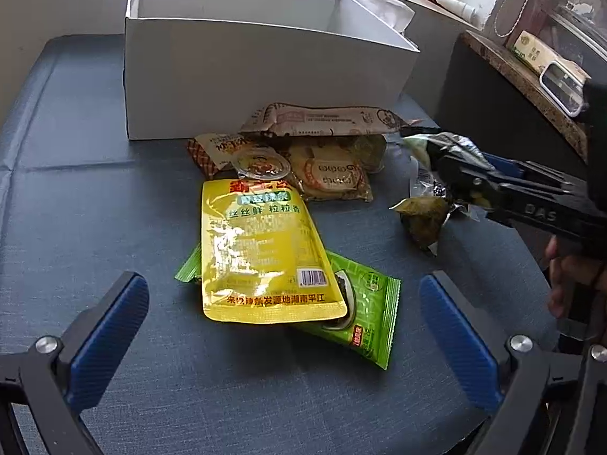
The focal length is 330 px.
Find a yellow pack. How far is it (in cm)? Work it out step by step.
Position in the image: (264, 258)
Opposite edges: (201, 251), (324, 251)
Size in the image = 324 - 201 = 123 px
True size ≈ 8.3 cm
Depth = focal length * true size / size in the image = 330 * 8.3 / 123 = 22.3 cm
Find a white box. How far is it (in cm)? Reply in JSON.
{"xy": [219, 45], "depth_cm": 24.2}
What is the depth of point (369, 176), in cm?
33.5
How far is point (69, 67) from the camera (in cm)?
33.9
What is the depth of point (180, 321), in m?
0.187
